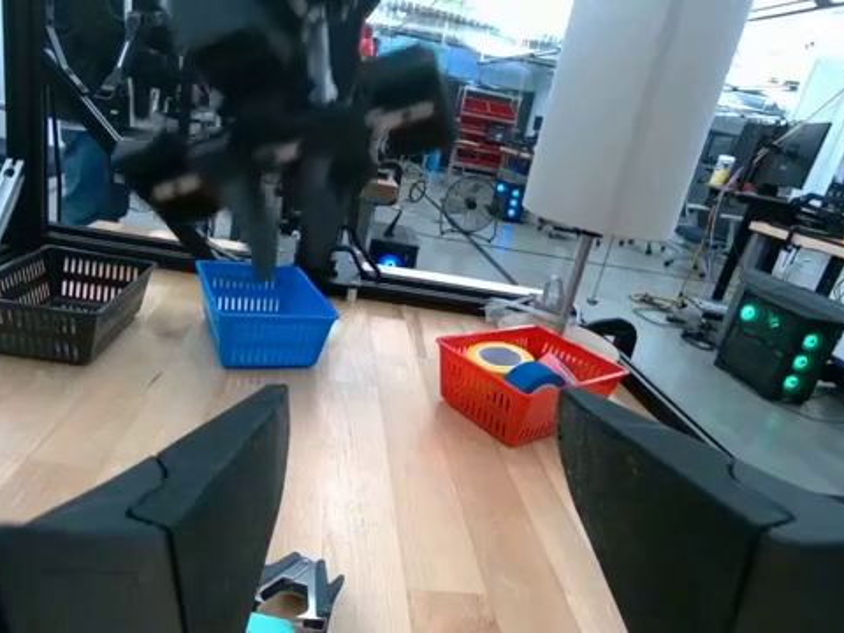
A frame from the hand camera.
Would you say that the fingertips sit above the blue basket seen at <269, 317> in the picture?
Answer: No.
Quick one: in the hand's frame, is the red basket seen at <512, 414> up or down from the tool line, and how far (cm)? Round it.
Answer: In the end effector's frame, the vertical correction needed to align with the red basket seen at <512, 414> is 18cm down.
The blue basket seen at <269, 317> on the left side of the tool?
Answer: Yes
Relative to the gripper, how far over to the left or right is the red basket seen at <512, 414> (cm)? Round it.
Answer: 10cm right, roughly.
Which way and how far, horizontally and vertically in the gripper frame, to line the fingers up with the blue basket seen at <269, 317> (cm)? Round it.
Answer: It's 10cm left and 12cm down in the gripper's frame.
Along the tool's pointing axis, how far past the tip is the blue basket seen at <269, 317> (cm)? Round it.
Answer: 36cm in the pointing direction.
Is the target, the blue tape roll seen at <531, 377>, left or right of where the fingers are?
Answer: Pretty sure it's right.
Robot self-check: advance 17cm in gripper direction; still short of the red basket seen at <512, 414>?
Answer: Yes
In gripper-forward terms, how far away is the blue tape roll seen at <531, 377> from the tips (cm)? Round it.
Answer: Still 32cm.
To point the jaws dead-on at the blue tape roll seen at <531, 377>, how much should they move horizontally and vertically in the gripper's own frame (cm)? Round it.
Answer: The gripper should go 11cm right and 15cm down.
